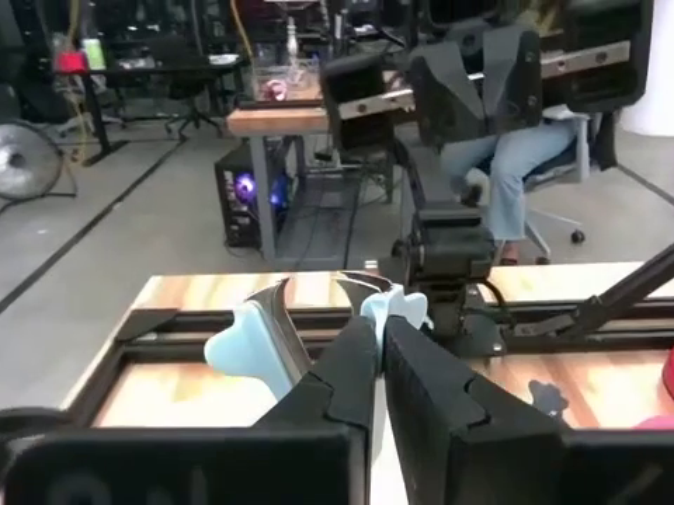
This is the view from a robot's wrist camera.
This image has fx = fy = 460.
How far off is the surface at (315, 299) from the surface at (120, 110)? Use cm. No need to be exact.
Straight line: 497 cm.
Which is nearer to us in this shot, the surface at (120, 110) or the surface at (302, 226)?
The surface at (302, 226) is nearer the lens.
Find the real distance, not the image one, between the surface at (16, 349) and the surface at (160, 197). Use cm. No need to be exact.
Approximately 165 cm.
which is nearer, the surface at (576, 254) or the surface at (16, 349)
The surface at (16, 349) is closest.
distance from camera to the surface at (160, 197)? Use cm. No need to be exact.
About 332 cm.
